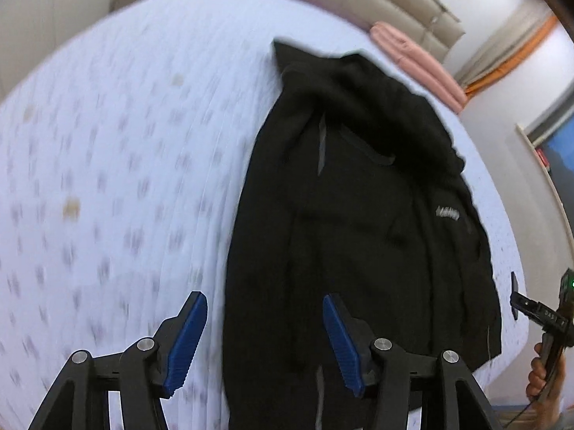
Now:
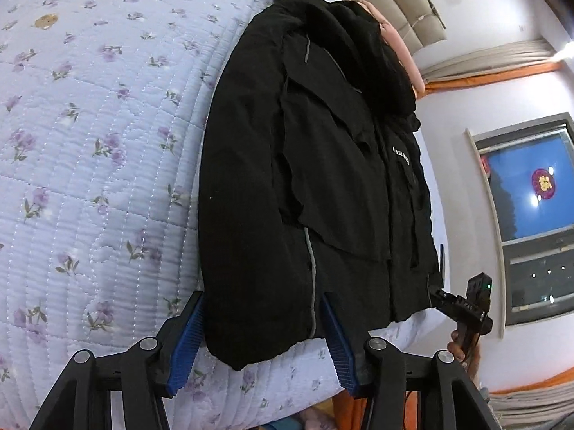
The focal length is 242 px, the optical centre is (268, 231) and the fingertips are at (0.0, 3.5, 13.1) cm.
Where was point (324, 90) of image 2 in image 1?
[345, 196]
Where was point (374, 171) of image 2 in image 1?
[410, 260]
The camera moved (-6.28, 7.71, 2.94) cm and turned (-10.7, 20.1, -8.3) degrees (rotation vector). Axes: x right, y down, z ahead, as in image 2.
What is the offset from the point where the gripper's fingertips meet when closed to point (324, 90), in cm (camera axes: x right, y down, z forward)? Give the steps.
Same point in image 1: (345, 196)
Lens distortion: too large to triangulate
Estimated depth ~ 22.8 cm
Right of the camera ~ 6.2 cm
Down from the camera ~ -15.5 cm
From the fingertips = (right, down, depth) - fingertips = (6.2, -15.5, 22.8) - (0.0, 3.5, 13.1) = (6.2, -19.0, 9.7) cm
Between the fingers? no
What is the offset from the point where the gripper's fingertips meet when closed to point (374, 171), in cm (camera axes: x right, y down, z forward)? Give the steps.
Same point in image 1: (410, 260)
Lens distortion: too large to triangulate
Estimated depth ~ 28.6 cm
Right of the camera ~ 13.8 cm
Down from the camera ~ -7.8 cm
From the fingertips = (right, down, depth) - fingertips = (13.8, -7.8, 28.6) - (0.0, 3.5, 13.1) = (13.8, -11.3, 15.5) cm
Between the fingers? no
